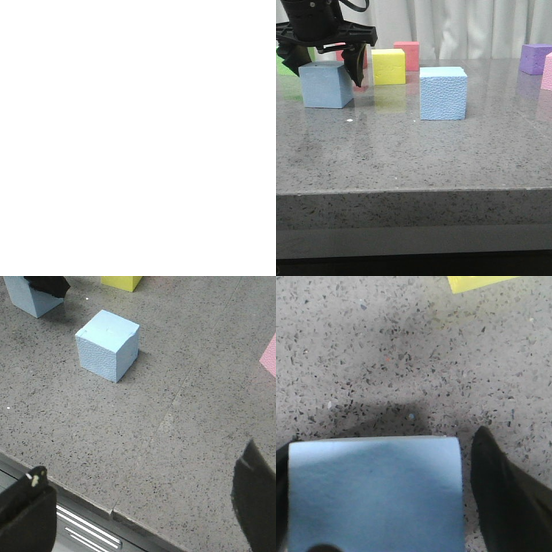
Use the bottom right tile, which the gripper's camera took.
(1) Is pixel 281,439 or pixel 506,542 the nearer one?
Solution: Pixel 506,542
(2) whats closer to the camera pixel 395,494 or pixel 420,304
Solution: Pixel 395,494
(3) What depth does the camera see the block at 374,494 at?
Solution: 94 millimetres
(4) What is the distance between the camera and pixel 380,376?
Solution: 157 millimetres
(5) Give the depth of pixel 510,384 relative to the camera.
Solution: 163 millimetres
